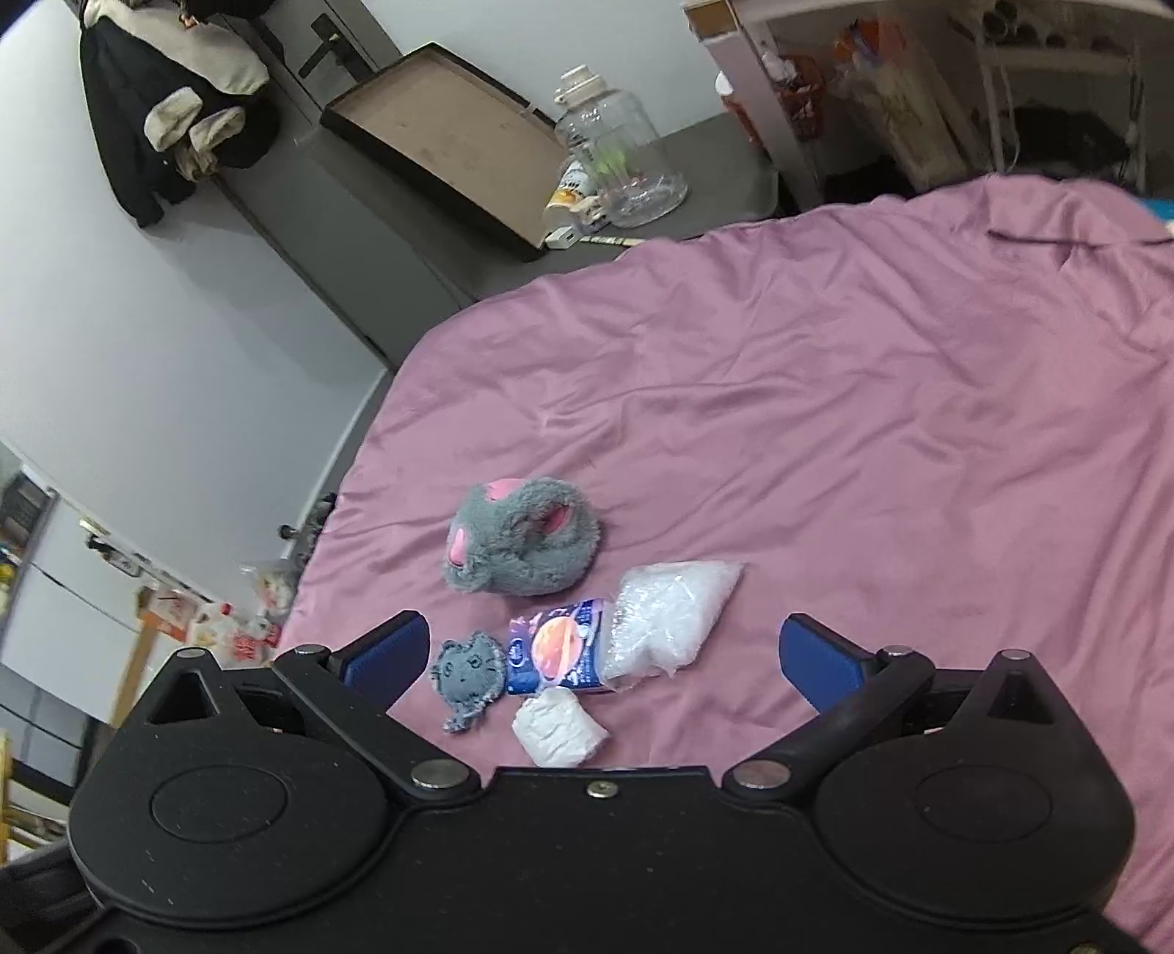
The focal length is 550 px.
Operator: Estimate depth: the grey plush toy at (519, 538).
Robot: I'd estimate 32.5cm.
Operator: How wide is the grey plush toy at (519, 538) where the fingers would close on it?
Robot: It's about 9.5cm across.
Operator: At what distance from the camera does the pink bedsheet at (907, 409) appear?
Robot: The pink bedsheet at (907, 409) sits about 28.6cm away.
